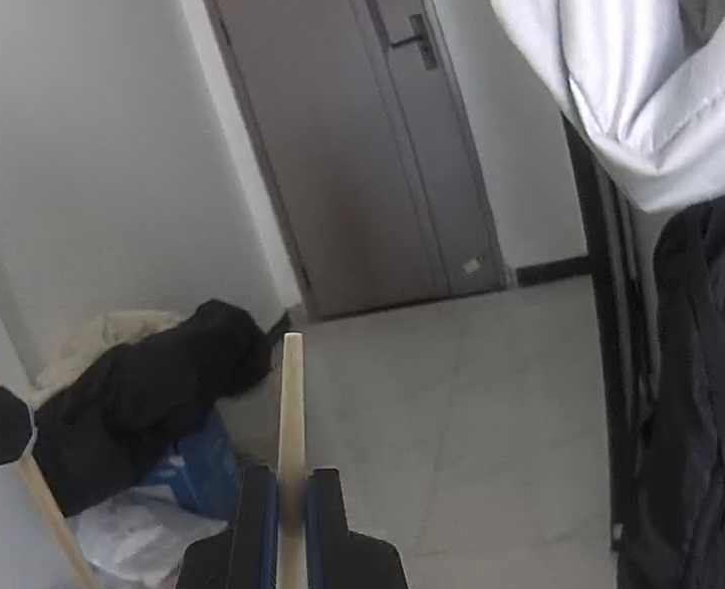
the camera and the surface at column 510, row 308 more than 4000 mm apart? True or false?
false

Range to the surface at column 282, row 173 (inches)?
I'd estimate 97.5 in.

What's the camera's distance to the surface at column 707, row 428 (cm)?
Roughly 29.4 cm.

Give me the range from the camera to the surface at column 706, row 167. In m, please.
It's 0.256 m away.

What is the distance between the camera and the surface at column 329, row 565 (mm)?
I'd say 89 mm.

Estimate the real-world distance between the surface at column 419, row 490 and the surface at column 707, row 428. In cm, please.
It comes to 113.2 cm.

